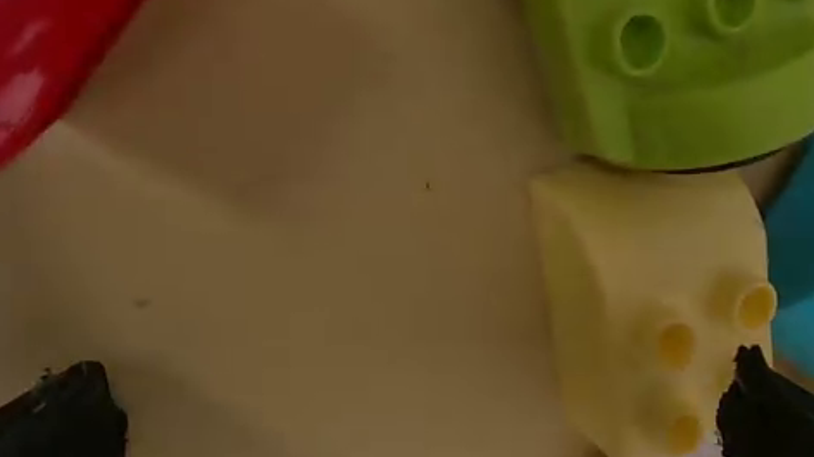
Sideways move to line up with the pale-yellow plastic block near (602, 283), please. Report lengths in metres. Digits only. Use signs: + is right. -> 0.028
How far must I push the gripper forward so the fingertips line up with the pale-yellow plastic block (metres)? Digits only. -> 0.013
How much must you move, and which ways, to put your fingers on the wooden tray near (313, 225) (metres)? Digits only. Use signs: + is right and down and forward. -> (-0.016, -0.018, 0.019)
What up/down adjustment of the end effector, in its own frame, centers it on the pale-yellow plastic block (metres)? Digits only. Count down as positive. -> -0.011
